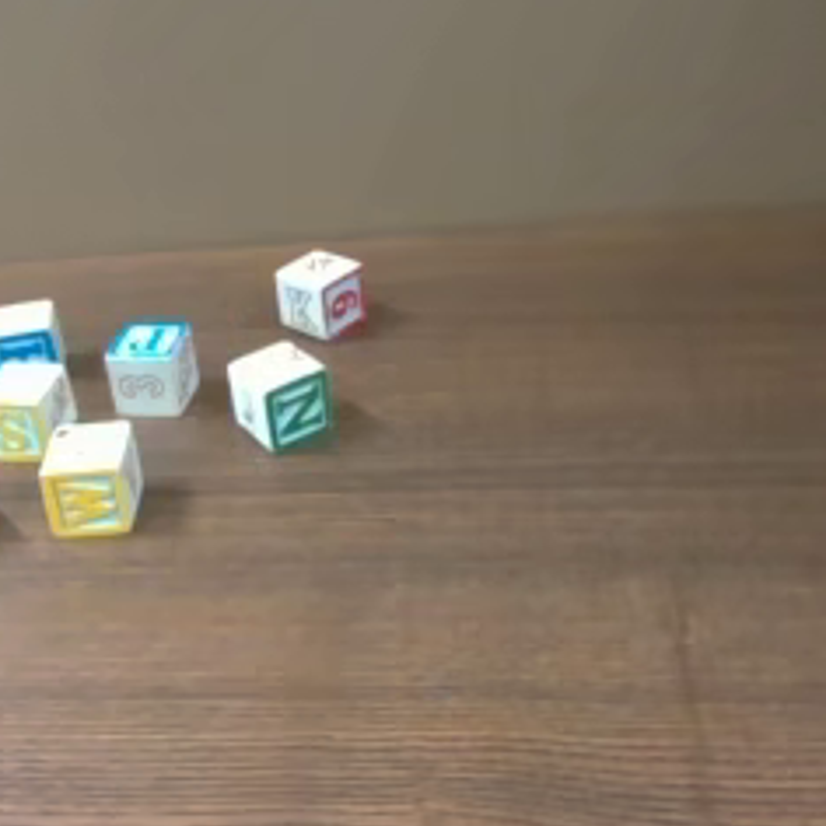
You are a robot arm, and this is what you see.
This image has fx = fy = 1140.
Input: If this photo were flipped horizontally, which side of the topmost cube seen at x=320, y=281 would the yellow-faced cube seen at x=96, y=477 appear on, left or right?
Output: right
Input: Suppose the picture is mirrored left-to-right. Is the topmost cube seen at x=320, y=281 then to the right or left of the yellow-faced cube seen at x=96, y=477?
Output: left
